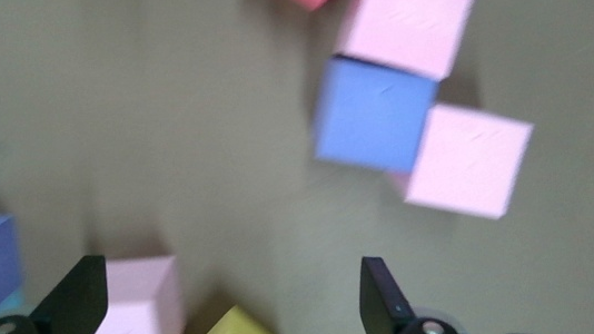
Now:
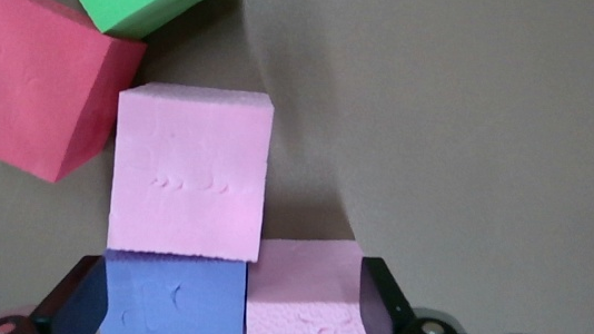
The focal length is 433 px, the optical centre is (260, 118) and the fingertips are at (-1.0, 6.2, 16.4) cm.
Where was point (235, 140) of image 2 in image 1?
out of view
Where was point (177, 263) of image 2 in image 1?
[389, 73]
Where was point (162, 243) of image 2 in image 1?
[388, 53]
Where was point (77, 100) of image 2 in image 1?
out of view
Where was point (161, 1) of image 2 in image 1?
out of view
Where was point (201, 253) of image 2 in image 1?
[410, 66]
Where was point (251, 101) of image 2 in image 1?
out of view
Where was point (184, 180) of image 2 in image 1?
[409, 14]
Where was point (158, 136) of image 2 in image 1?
out of view
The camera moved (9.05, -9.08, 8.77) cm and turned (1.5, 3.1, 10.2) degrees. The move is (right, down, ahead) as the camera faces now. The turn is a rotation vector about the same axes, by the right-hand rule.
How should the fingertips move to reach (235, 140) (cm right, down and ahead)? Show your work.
Match in image 1: out of view, so can't triangulate
Depth by eye ≈ 16.4 cm
Right of the camera = (x - centre x) × depth / focal length = (235 - 260) × 16.4 / 433 = -0.9 cm
Down from the camera = (y - centre y) × depth / focal length = (140 - 118) × 16.4 / 433 = 0.8 cm
Offset = (right, down, depth) - fingertips = (-0.9, 0.8, 16.4) - (-1.0, 6.2, 16.4) = (0.1, -5.4, 0.0) cm
Would closing now pinch that exact spot? no
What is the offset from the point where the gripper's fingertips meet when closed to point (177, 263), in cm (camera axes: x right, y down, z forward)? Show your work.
Match in image 1: (389, 73)
Lens distortion: small
Corrected for the turn = (389, 73) rotated by (-1.5, -3.1, -10.2) degrees = (355, 65)
Disparity in y = 65 - 263 = -198 px
Pixels from centre = 65 - 118 = -53 px
Depth = (focal length × move down - pixels from centre × move ahead) / disparity = (433 × (-9.08) - (-53) × 8.77) / (-198) = (-3931.64 - (-464.81)) / (-198) = -3466.83 / (-198) = 17.5 cm
Right of the camera = (x - centre x) × depth / focal length = (177 - 260) × 17.5 / 433 = -3.4 cm
Down from the camera = (y - centre y) × depth / focal length = (263 - 118) × 17.5 / 433 = 5.9 cm
Offset = (right, down, depth) - fingertips = (-3.4, 5.9, 17.5) - (-1.0, 6.2, 16.4) = (-2.4, -0.3, 1.1) cm
Would closing now pinch that exact spot? maybe
